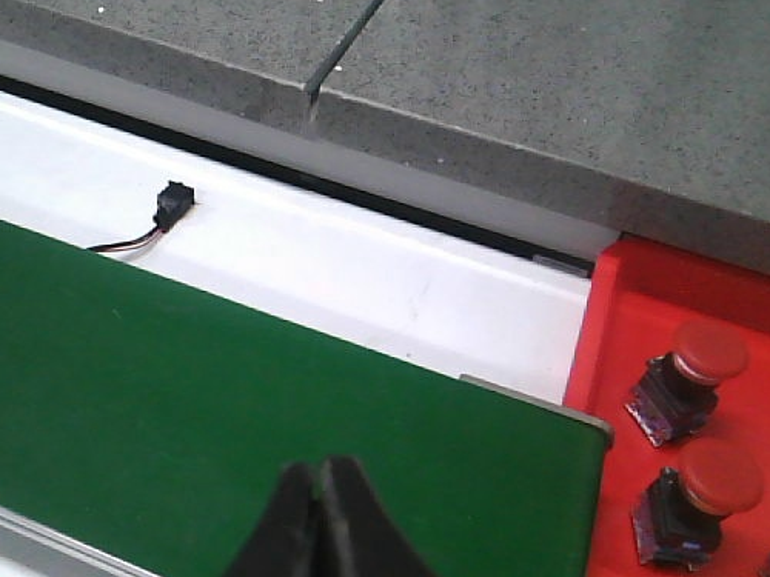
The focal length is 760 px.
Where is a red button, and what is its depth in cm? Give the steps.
Pixel: (723, 480)
Opposite edges: (681, 476), (763, 476)
Apparent size = 763 - 681 = 82 px
Actual size ≈ 3.6 cm
Depth = focal length × actual size / apparent size = 760 × 3.6 / 82 = 33.4 cm
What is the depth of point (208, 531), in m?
0.328
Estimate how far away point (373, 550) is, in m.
0.085
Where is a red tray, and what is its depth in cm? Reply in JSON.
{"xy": [650, 285], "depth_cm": 50.9}
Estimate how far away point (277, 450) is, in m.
0.356
